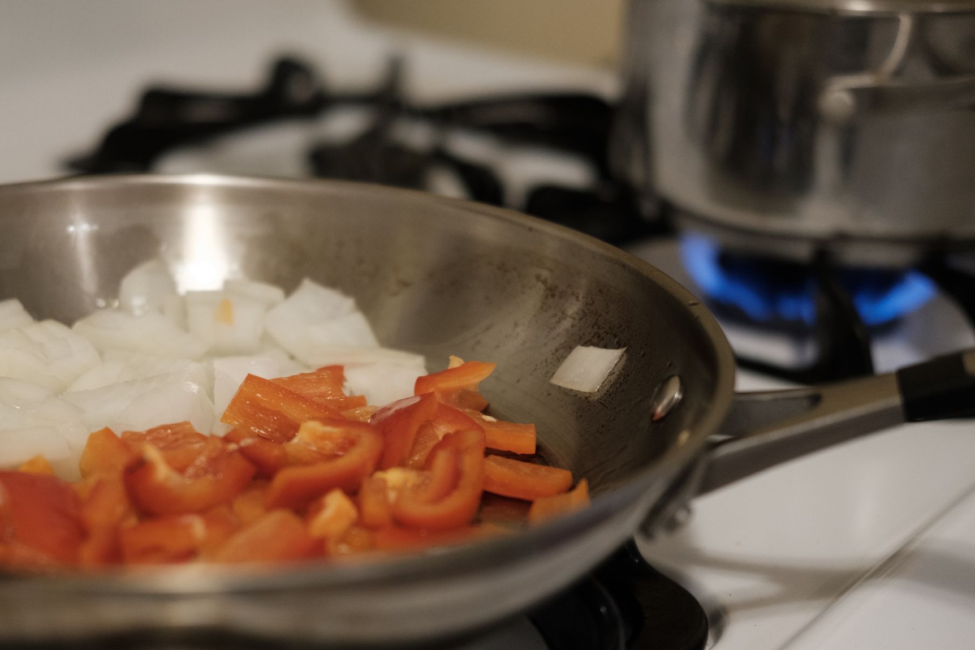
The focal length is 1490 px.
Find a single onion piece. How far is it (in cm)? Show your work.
Pixel: (586, 368)
Edges: (551, 383), (624, 351)
Size in the image = √((624 − 551)² + (383 − 351)²) = 80 px
Physical size ≈ 2.1 cm
Depth = focal length × physical size ÷ size in the image = 1490 × 2.1 ÷ 80 = 39.1 cm
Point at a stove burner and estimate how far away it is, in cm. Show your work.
Pixel: (798, 285)
Edges: (687, 270), (927, 301)
Size in the image = √((927 − 687)² + (301 − 270)²) = 242 px
Physical size ≈ 8.9 cm
Depth = focal length × physical size ÷ size in the image = 1490 × 8.9 ÷ 242 = 54.8 cm
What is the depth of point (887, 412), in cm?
34.3
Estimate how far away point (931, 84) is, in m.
0.468
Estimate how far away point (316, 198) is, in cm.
44.5
